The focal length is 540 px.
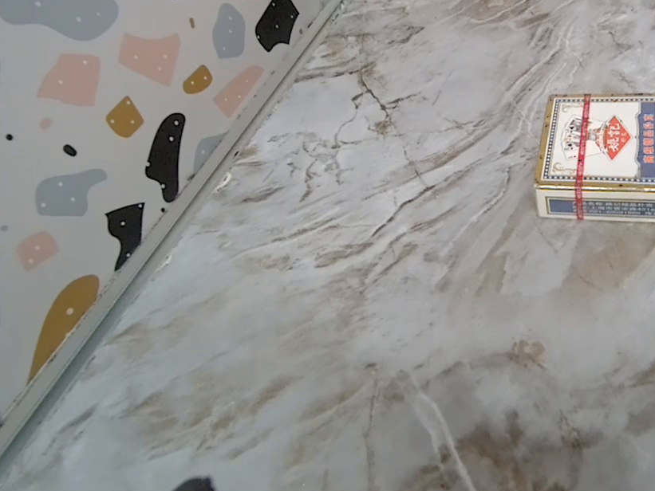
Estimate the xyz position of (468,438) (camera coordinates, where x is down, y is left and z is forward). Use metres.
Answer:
(0.061, -0.048, 0.180)

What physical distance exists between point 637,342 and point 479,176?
4.19 inches

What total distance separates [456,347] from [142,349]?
13.9cm

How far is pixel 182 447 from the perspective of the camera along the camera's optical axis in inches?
8.99

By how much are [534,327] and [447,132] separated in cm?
12.1

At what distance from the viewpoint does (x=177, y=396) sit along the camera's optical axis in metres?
0.244

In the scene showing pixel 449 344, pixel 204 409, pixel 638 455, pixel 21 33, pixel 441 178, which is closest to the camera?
pixel 638 455

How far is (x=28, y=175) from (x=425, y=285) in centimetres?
22.7

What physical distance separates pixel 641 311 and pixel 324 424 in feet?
0.398

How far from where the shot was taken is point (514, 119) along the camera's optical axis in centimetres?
26.2

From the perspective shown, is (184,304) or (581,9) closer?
(184,304)

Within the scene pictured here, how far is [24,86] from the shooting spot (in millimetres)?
331

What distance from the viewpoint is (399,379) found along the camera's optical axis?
205 millimetres

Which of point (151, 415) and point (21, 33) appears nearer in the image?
point (151, 415)

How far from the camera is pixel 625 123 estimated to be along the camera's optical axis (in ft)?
0.677

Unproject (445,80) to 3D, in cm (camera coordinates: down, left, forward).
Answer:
(-9.0, -6.9, 30.4)

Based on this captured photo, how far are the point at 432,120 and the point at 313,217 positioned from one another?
0.261 ft

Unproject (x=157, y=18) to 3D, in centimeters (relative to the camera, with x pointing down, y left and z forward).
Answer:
(-13.8, 10.2, 38.4)

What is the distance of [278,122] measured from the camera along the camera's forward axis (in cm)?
33.9

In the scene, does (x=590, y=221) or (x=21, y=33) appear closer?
(x=590, y=221)

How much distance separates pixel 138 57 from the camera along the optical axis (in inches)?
14.84

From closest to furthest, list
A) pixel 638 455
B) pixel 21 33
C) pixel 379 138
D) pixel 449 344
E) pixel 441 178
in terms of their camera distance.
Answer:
pixel 638 455
pixel 449 344
pixel 441 178
pixel 379 138
pixel 21 33

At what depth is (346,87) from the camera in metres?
0.336
